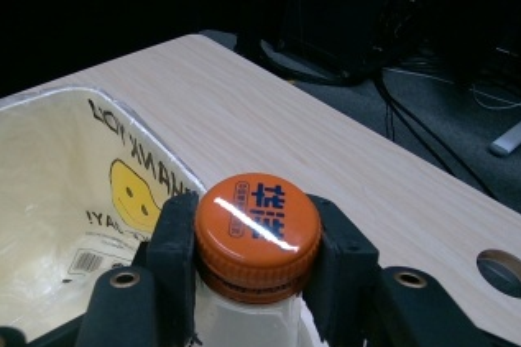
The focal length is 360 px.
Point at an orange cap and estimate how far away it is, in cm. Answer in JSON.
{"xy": [265, 235], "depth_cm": 8.0}
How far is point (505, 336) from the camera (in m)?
0.281
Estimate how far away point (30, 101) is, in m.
0.223
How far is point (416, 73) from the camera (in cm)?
173.4
